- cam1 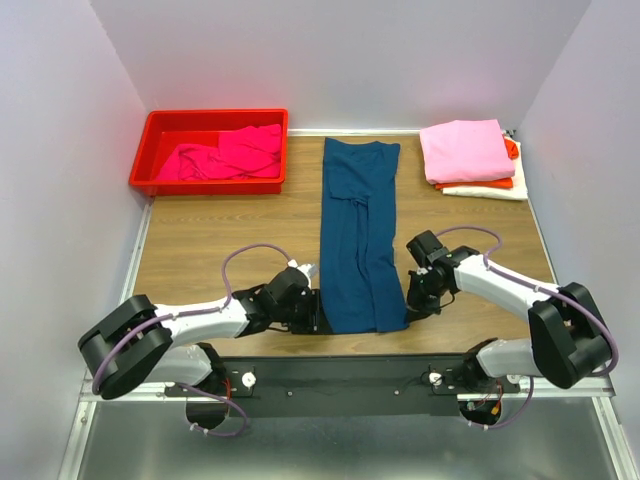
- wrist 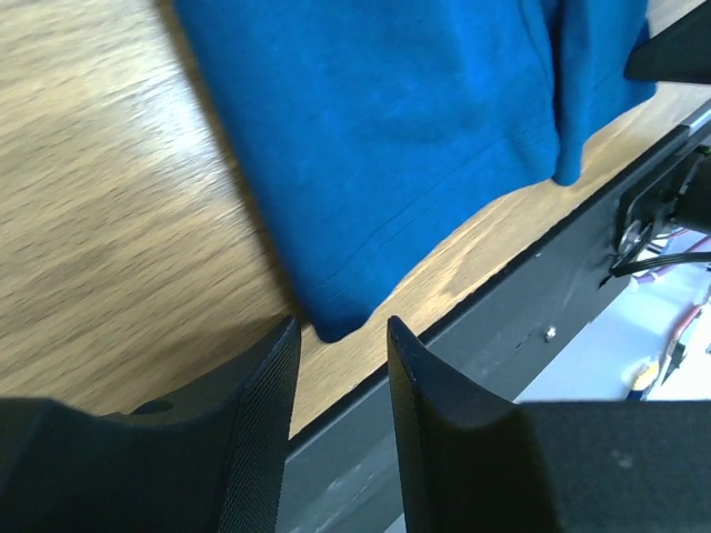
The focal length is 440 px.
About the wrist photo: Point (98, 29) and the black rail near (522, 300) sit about 244mm from each other.
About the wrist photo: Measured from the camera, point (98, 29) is 86mm away.
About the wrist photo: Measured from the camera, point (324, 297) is 143mm away.
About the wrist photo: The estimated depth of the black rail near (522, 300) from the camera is 264mm.
